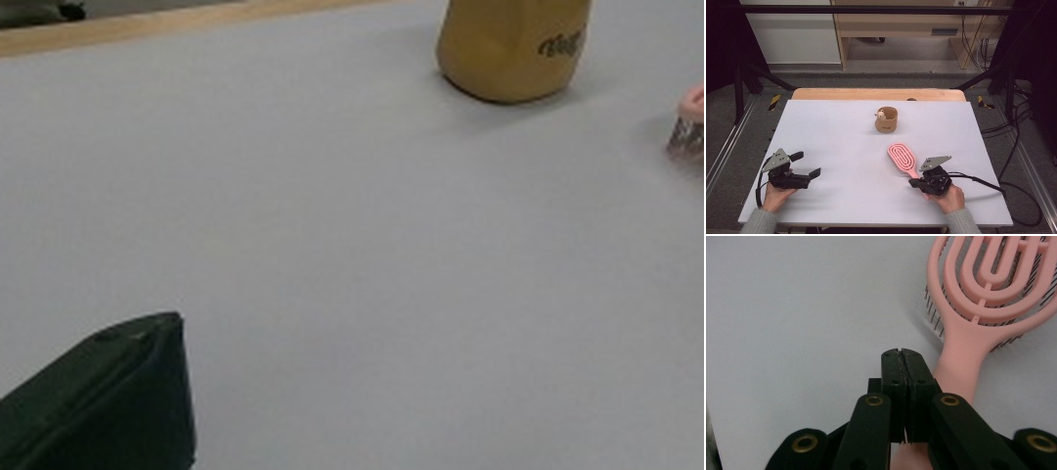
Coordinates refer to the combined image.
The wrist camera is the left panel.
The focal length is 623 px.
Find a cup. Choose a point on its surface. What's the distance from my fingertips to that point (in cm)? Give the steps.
Where the fingertips would meet: pixel (479, 336), depth ≈ 11.4 cm
Cup: pixel (522, 27), depth ≈ 31.8 cm
Forward = object depth - fingertip depth = 31.8 - 11.4 = 20.4 cm
Right of the fingertips ≈ 3.9 cm
Down from the fingertips ≈ -14.5 cm
Distance = √(forward² + right² + down²) = √(20.4² + 3.9² + (-14.5)²) = 25.3 cm
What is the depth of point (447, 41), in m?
0.344
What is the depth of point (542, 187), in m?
0.286
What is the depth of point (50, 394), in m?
0.064
